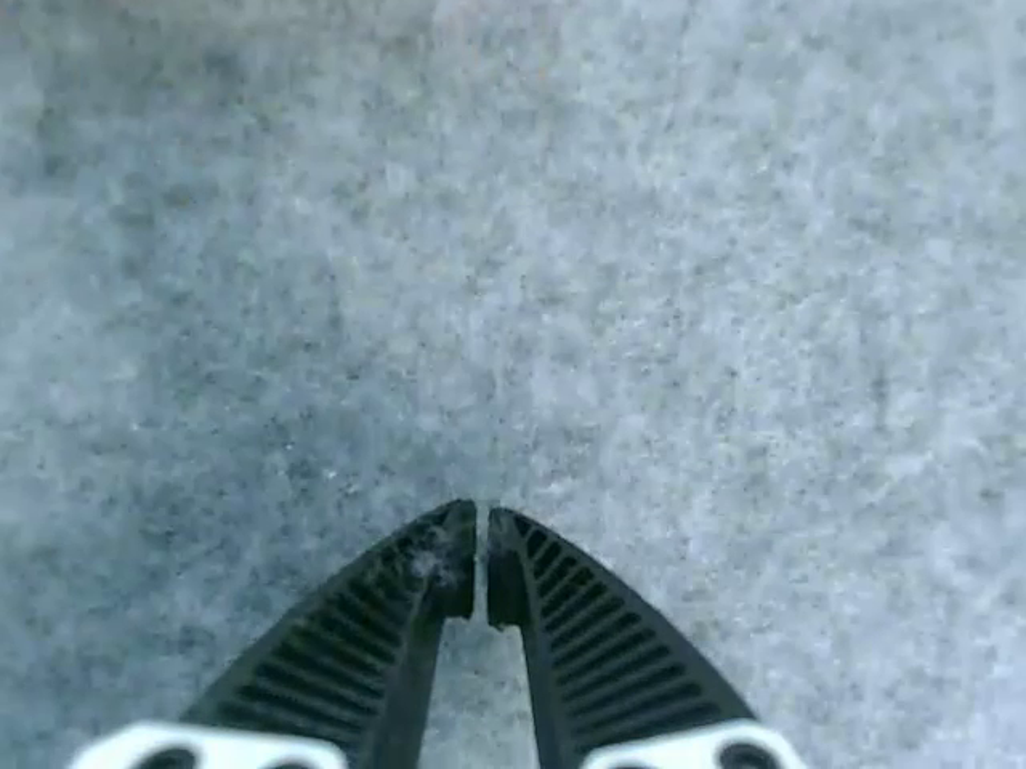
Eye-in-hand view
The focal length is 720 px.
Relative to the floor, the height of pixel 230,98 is 0.0 cm.
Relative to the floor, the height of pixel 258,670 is 5.1 cm.
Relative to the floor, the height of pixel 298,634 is 4.4 cm.
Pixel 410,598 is 3.3 cm above the floor.
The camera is 13.8 cm above the floor.
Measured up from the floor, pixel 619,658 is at 4.4 cm.
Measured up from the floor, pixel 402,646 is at 4.2 cm.
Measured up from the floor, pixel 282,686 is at 5.2 cm.
